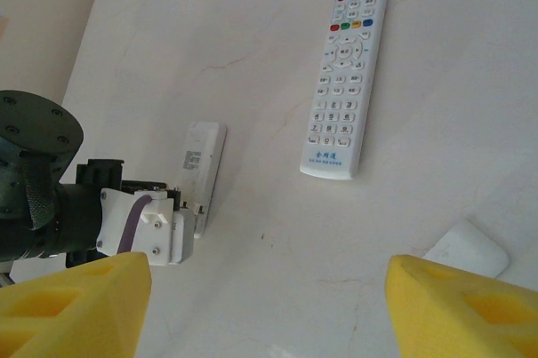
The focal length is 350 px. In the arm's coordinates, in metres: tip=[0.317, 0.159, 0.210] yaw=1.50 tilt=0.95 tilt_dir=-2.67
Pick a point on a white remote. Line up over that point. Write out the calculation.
White remote: pixel (331, 154)
Where the gripper would land: (428, 261)
Offset right in the picture ~ -0.060 m
Offset up in the picture ~ 0.083 m
Picture right, in the arm's axes = (cos(yaw), sin(yaw)) = (cos(1.50), sin(1.50)) = (0.071, 0.997)
Picture up, in the arm's axes = (-sin(yaw), cos(yaw)) = (-0.997, 0.071)
Move = offset right * picture right + offset up * picture up = -0.060 * (0.071, 0.997) + 0.083 * (-0.997, 0.071) = (-0.087, -0.054) m
Goal = tip + move = (0.317, 0.159) + (-0.087, -0.054) = (0.230, 0.105) m
Length of the move = sqrt((-0.087)**2 + (-0.054)**2) = 0.102 m
Already lined up (within 0.02 m)? 0.102 >= 0.02, so no
